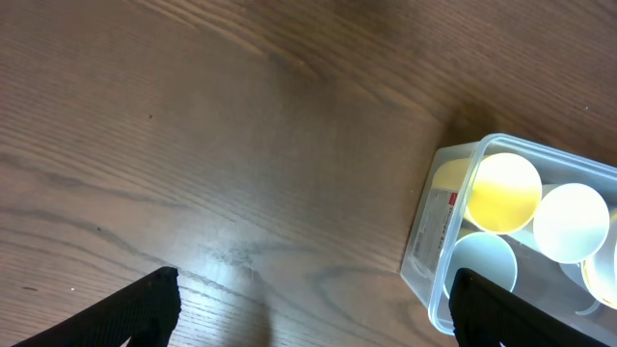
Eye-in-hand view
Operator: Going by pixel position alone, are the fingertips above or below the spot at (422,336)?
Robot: above
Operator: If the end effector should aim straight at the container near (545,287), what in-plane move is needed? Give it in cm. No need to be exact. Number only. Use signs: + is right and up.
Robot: 30, -24
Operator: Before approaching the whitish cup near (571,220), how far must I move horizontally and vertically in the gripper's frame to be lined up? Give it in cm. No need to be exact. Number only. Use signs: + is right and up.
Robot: 25, -10
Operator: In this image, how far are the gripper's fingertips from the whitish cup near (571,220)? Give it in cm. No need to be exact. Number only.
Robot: 32
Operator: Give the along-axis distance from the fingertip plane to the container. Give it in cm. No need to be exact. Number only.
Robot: 23
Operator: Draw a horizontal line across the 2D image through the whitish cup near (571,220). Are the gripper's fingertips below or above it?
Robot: below
